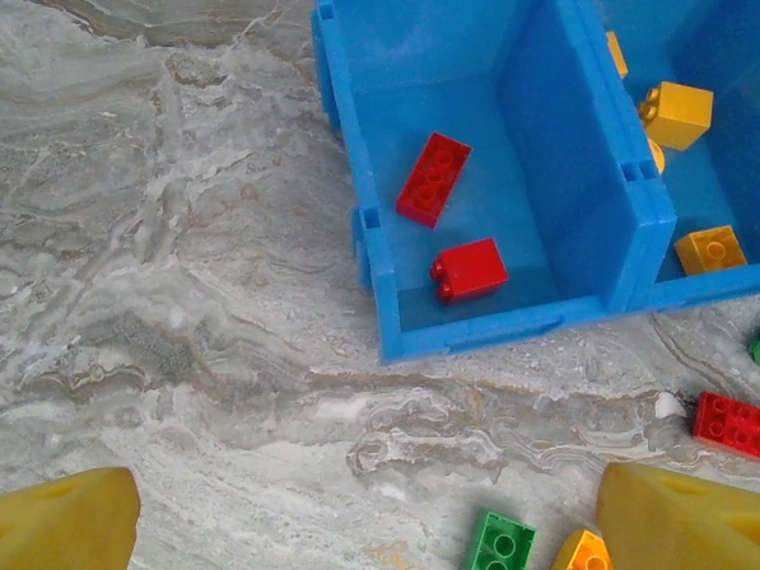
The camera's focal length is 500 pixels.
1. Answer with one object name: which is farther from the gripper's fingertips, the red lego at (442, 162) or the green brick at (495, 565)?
the red lego
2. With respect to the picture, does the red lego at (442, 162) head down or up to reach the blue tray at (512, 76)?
up
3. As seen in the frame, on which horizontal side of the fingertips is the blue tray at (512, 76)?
right
